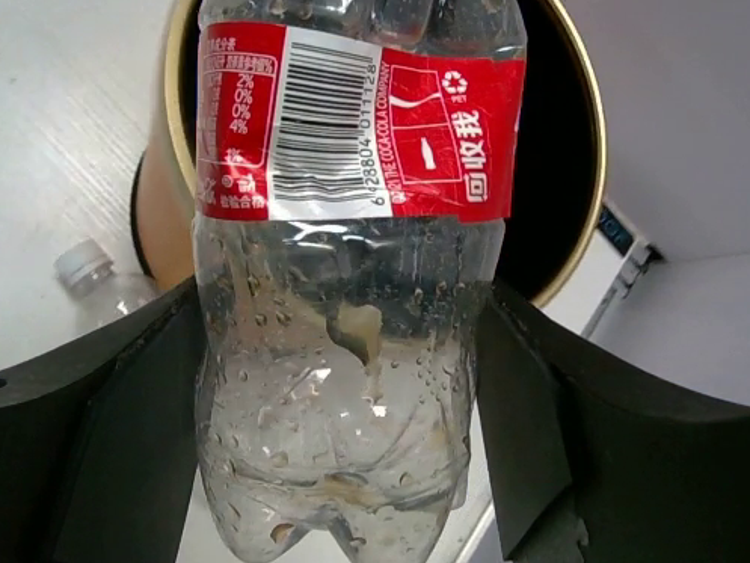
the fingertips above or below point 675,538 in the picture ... above
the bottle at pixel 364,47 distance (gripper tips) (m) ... 0.06
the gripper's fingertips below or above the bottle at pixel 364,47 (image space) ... below
